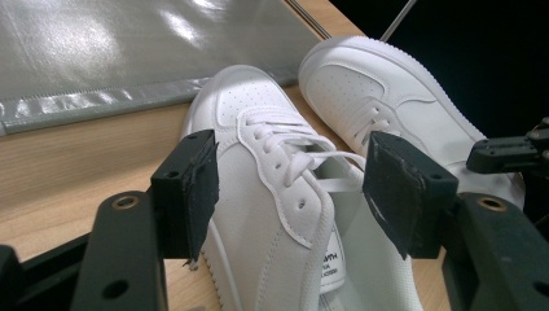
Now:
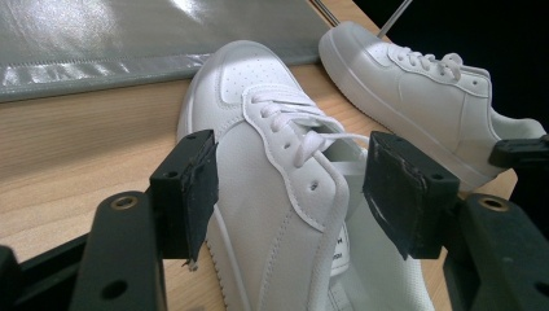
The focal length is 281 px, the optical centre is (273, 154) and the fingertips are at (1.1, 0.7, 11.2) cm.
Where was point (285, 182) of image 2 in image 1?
[275, 201]
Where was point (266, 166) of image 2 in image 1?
[258, 186]
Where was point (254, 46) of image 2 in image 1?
[249, 69]
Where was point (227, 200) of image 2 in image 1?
[224, 219]
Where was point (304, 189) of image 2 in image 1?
[293, 208]
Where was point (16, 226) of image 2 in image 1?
[25, 250]
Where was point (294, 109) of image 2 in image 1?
[286, 129]
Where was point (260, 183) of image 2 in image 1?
[253, 203]
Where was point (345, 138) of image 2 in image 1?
[335, 156]
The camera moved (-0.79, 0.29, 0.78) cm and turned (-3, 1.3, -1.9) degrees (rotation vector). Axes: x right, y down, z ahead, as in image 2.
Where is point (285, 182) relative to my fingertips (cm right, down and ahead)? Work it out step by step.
Same point in image 1: (275, 201)
Lens distortion: small
Corrected for the turn = (275, 201) rotated by (3, -1.3, 1.9) degrees = (267, 186)
Parallax in x = 267 - 285 = -18 px
Pixels from centre = 267 - 273 = -6 px
Depth = (focal length * move right - pixels from centre * move ahead) / parallax = (281 * (-0.79) - (-6) * 0.78) / (-18) = (-221.99 - (-4.68)) / (-18) = -217.31 / (-18) = 12.1 cm
Right of the camera = (x - centre x) * depth / focal length = (285 - 273) * 12.1 / 281 = 0.5 cm
Down from the camera = (y - centre y) * depth / focal length = (182 - 154) * 12.1 / 281 = 1.2 cm
Offset = (right, down, depth) - fingertips = (0.5, 1.2, 12.1) - (1.1, 0.7, 11.2) = (-0.6, 0.5, 0.9) cm
Between the fingers? maybe
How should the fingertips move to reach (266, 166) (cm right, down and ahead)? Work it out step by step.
Same point in image 1: (258, 186)
Lens distortion: small
Corrected for the turn = (258, 186) rotated by (3, -1.3, 1.9) degrees = (251, 171)
Parallax in x = 251 - 266 = -15 px
Pixels from centre = 251 - 273 = -22 px
Depth = (focal length * move right - pixels from centre * move ahead) / parallax = (281 * (-0.79) - (-22) * 0.78) / (-15) = (-221.99 - (-17.16)) / (-15) = -204.83 / (-15) = 13.7 cm
Right of the camera = (x - centre x) * depth / focal length = (266 - 273) * 13.7 / 281 = -0.3 cm
Down from the camera = (y - centre y) * depth / focal length = (166 - 154) * 13.7 / 281 = 0.6 cm
Offset = (right, down, depth) - fingertips = (-0.3, 0.6, 13.7) - (1.1, 0.7, 11.2) = (-1.4, -0.1, 2.5) cm
Between the fingers? no
